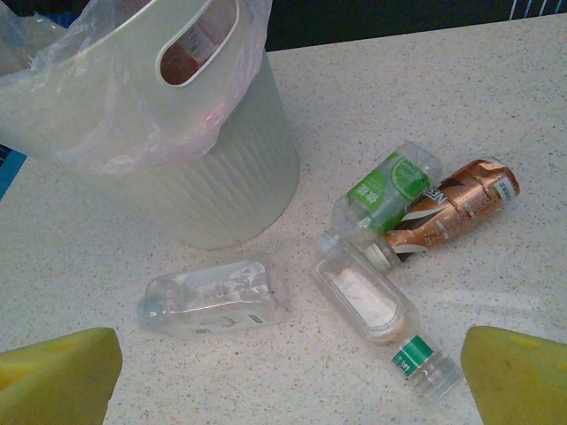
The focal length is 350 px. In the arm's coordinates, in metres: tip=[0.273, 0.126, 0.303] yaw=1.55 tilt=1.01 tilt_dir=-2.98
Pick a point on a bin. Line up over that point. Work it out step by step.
Bin: pixel (221, 177)
Spot straight below the gripper: (372, 397)
Offset right in the image ≈ -0.108 m
Offset up in the image ≈ 0.182 m
Image right, in the arm's axes = (cos(yaw), sin(yaw)) = (cos(1.55), sin(1.55)) = (0.021, 1.000)
Image up, in the arm's axes = (-sin(yaw), cos(yaw)) = (-1.000, 0.021)
Move = offset right × image right + offset up × image up = -0.108 × (0.021, 1.000) + 0.182 × (-1.000, 0.021) = (-0.184, -0.104) m
Target = tip + move = (0.273, 0.126) + (-0.184, -0.104) = (0.089, 0.022) m
Length of the move = √((-0.184)² + (-0.104)²) = 0.211 m
Lined up to begin with (within 0.02 m)? 0.211 ≥ 0.02, so no
